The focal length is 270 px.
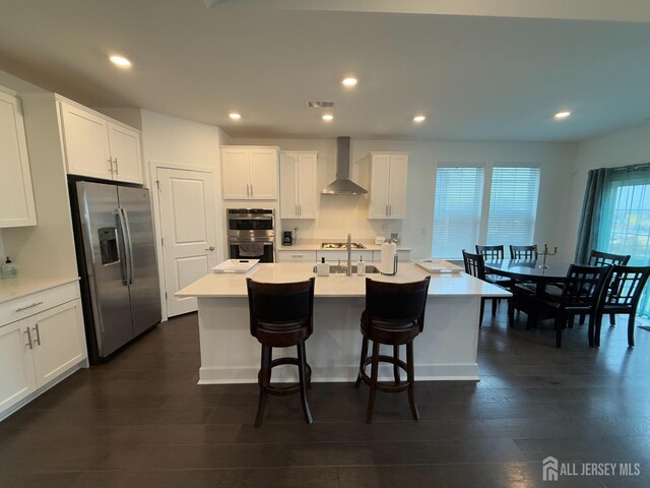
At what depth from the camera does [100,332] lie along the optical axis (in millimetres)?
2598

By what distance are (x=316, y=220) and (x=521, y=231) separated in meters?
3.85

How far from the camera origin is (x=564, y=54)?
2.01m

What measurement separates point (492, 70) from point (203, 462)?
3.61 m

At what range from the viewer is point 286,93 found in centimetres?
274

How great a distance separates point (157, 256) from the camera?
346 centimetres

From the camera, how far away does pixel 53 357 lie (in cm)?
225

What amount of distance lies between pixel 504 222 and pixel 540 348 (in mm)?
2676

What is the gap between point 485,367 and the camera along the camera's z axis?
103 inches

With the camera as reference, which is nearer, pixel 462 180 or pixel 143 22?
pixel 143 22

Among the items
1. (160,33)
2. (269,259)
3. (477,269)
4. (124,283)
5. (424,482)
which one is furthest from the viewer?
(269,259)

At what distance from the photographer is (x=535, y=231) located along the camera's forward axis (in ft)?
16.3

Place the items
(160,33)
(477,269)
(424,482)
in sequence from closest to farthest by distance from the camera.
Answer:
(424,482)
(160,33)
(477,269)

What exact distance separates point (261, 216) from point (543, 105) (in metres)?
3.81

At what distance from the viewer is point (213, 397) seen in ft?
7.16

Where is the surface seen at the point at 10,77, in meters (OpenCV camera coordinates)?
(-2.89, -1.53, 2.44)

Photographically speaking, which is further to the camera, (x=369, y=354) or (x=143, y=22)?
(x=369, y=354)

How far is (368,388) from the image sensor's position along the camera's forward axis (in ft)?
7.57

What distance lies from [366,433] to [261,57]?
114 inches

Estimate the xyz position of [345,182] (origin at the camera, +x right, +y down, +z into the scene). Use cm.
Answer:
(34, -101, 436)

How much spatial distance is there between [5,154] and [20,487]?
7.77ft

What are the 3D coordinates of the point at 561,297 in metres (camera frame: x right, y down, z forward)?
(2.69, 0.61, 3.03)

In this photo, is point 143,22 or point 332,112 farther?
point 332,112
